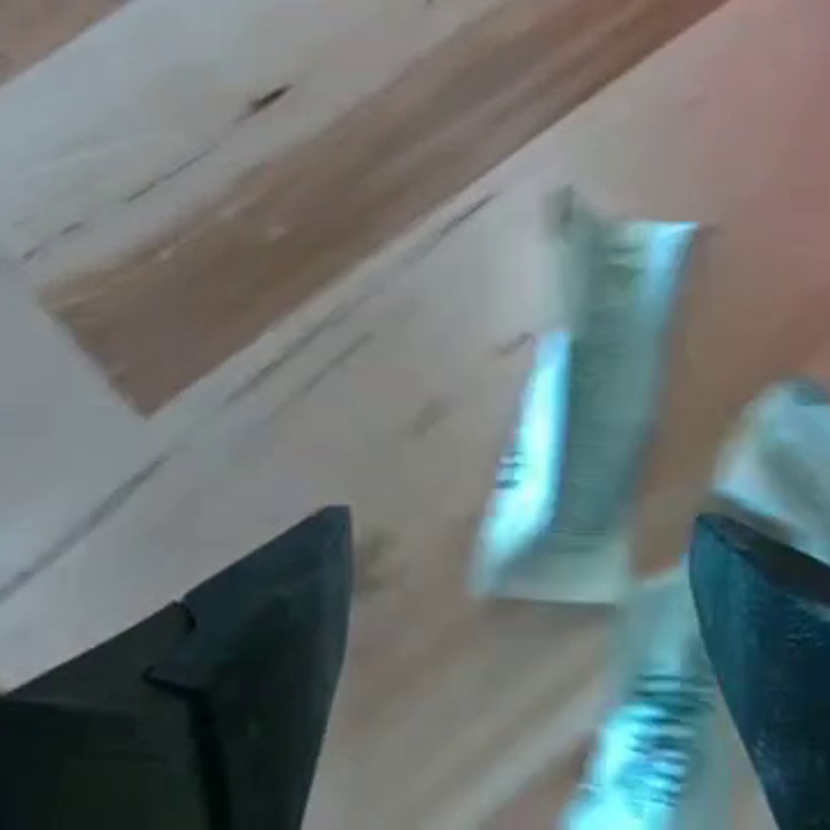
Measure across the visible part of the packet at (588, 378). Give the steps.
True size ≈ 6.1 cm
Edges: (546, 597), (619, 221)
Size in pixels = √((619 - 546)² + (597 - 221)²) = 383 px
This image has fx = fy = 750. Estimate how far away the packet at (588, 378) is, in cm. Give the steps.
Depth = focal length · true size / size in pixels = 750 · 6.1 / 383 = 11.9 cm
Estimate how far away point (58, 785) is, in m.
0.043
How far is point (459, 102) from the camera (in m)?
0.107
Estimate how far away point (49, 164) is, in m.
0.096
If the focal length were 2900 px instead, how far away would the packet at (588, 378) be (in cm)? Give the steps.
Depth = focal length · true size / size in pixels = 2900 · 6.1 / 383 = 46.2 cm
